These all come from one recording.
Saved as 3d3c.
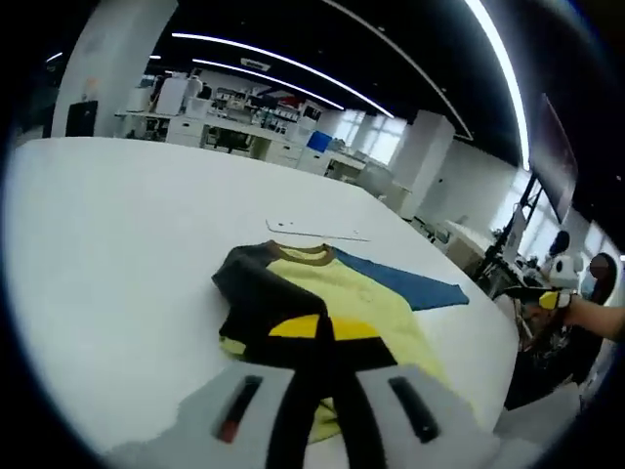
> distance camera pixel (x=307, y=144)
101.0 inches
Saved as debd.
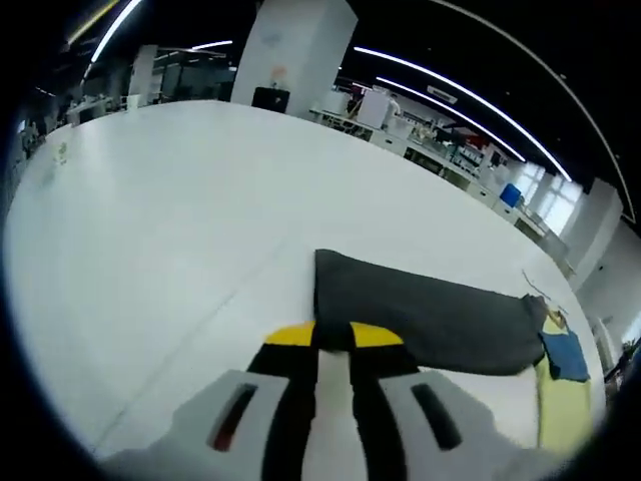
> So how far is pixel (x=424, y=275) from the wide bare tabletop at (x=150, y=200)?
13.2 inches
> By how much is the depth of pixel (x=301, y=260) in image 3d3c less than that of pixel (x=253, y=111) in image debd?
18.8 inches
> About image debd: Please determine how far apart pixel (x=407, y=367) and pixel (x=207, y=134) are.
23.8 inches
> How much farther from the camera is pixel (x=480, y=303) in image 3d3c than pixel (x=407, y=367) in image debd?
17.3 inches
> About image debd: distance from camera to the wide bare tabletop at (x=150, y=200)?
7.2 inches
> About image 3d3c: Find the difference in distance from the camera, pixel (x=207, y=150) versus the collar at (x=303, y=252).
14.9 inches
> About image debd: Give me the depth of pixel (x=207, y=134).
17.4 inches
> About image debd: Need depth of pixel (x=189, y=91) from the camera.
119.7 inches
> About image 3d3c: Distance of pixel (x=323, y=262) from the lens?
15.3 inches
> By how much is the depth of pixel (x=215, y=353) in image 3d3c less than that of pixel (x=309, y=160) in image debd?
10.7 inches
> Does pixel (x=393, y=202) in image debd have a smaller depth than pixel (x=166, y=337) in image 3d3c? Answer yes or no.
no
